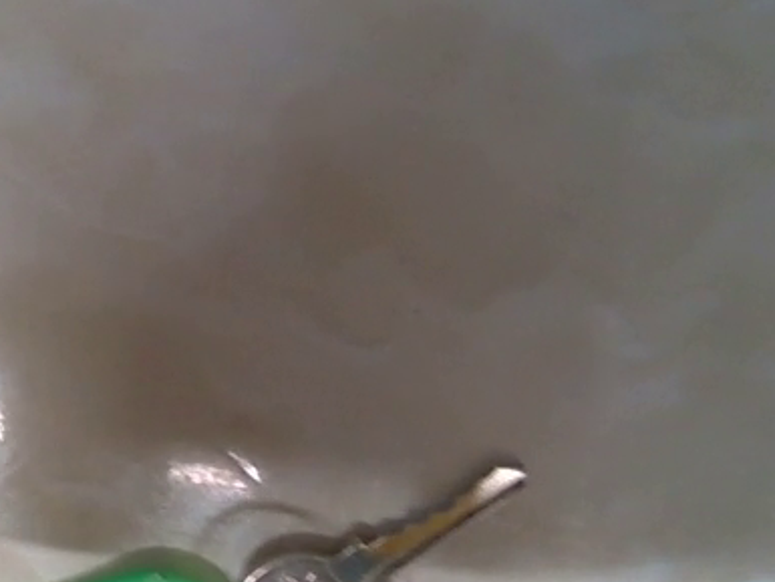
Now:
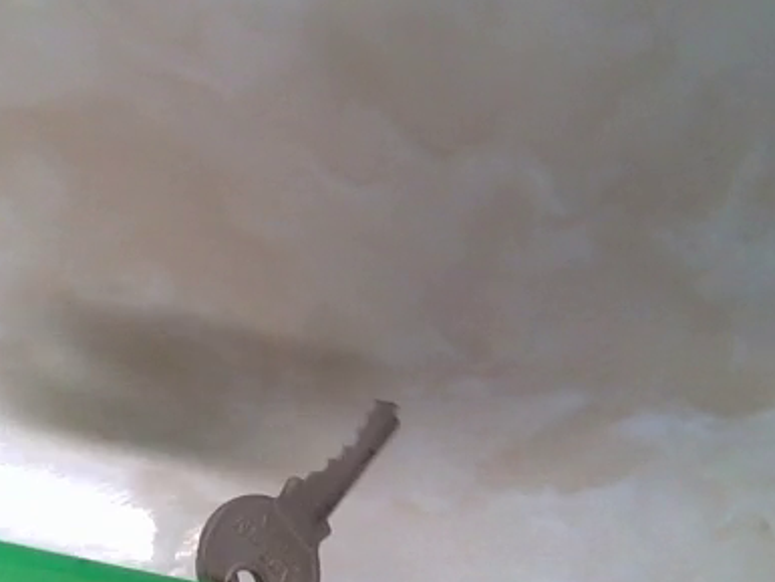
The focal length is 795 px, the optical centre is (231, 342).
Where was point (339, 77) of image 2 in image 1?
[330, 222]
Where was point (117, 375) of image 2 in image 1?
[105, 566]
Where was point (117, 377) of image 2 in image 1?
[105, 568]
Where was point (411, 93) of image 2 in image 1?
[427, 232]
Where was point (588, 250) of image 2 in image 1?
[677, 398]
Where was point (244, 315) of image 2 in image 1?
[243, 497]
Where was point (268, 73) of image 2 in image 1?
[240, 226]
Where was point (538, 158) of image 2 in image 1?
[603, 294]
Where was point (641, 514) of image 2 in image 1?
out of view
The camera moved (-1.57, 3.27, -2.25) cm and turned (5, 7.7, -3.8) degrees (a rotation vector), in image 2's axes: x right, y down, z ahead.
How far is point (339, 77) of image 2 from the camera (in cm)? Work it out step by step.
In image 1: (330, 222)
Lens distortion: small
With the camera's turn undone = (330, 222) rotated by (-5, -7.7, 3.8) degrees = (228, 296)
Parallax in y = 296 - 77 = 219 px
Pixels from centre = 296 - 342 = -46 px
Depth = (focal length * move down - pixels from centre * move ahead) / parallax = (795 * 3.27 - (-46) * (-2.25)) / 219 = (2599.65 - 103.5) / 219 = 2496.15 / 219 = 11.4 cm
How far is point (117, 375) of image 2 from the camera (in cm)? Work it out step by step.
In image 1: (105, 566)
Lens distortion: small
With the camera's turn undone = (105, 566) rotated by (-5, -7.7, 3.8) degrees = (-31, 639)
Parallax in y = 639 - 375 = 264 px
Pixels from centre = 639 - 342 = 297 px
Depth = (focal length * move down - pixels from centre * move ahead) / parallax = (795 * 3.27 - 297 * (-2.25)) / 264 = (2599.65 - (-668.25)) / 264 = 3267.9 / 264 = 12.4 cm
